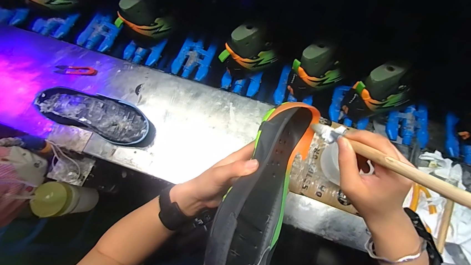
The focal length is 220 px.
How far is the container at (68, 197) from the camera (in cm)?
52.6
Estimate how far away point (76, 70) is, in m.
0.515
